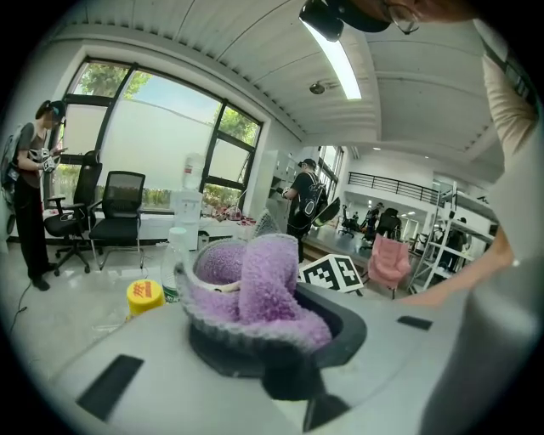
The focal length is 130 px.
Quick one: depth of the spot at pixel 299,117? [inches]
~96.9in.

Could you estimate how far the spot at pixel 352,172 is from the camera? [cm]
~694.9cm.

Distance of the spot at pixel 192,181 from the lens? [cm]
~149.1cm.

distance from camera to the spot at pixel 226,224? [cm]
~227.5cm.

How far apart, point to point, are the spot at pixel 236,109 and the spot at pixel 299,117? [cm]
~140.1cm.

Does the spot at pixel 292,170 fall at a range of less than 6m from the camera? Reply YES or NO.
YES.

